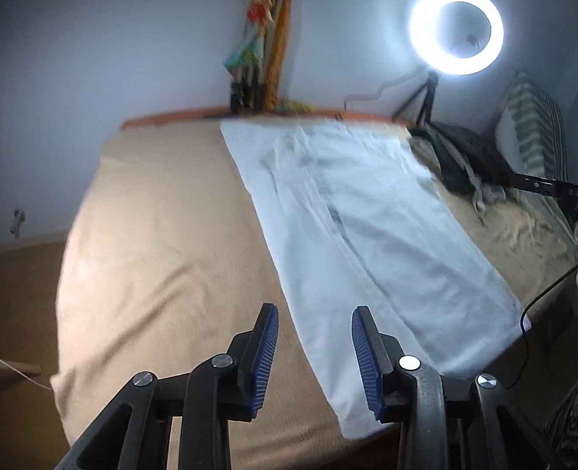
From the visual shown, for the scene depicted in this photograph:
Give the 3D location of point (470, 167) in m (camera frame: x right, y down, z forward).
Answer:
(0.380, -0.146, 0.461)

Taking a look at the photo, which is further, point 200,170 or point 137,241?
point 200,170

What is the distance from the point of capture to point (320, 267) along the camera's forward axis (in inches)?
11.46

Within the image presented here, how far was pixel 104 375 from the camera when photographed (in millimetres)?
177

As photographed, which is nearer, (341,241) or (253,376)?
(253,376)

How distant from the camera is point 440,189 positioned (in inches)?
18.34

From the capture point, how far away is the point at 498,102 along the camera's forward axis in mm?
741

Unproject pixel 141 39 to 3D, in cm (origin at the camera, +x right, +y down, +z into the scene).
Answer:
(-31.7, -40.5, 38.1)

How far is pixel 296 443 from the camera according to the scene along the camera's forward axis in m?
0.171

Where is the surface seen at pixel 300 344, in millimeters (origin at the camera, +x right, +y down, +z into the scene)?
(9, 101, 234)

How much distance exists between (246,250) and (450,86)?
85.2 cm

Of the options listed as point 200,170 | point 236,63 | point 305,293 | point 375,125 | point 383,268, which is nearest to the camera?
point 305,293

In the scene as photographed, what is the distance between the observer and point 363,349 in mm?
91

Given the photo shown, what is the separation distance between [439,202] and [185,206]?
408mm

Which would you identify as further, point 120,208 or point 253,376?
point 120,208

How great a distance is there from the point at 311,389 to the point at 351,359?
0.048m

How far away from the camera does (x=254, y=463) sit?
155 millimetres

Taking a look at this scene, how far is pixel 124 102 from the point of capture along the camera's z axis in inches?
18.73

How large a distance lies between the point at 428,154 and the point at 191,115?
1.741ft

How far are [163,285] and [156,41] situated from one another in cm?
50.1

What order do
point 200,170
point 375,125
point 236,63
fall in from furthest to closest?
point 375,125 > point 236,63 > point 200,170

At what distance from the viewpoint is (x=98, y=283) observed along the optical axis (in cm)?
23.6

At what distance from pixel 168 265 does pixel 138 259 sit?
0.038 m
